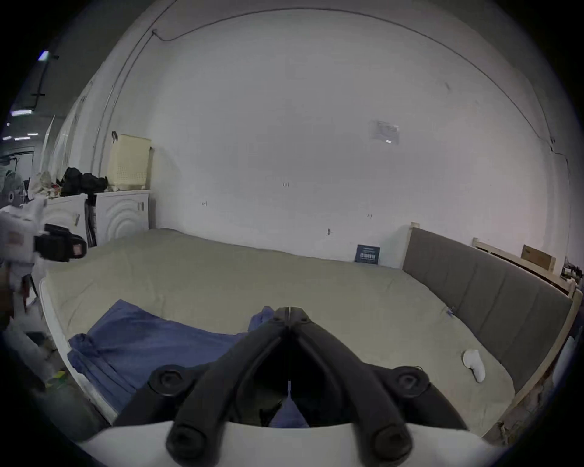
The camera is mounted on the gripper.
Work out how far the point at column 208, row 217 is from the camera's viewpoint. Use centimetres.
128.7 cm.
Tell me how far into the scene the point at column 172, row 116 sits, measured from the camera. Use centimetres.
116.8 cm.
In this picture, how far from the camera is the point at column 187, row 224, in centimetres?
132.6 cm.
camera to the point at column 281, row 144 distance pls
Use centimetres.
112.5 cm.
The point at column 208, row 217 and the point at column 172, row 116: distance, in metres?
1.134 m.
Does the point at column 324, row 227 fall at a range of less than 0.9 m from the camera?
No.
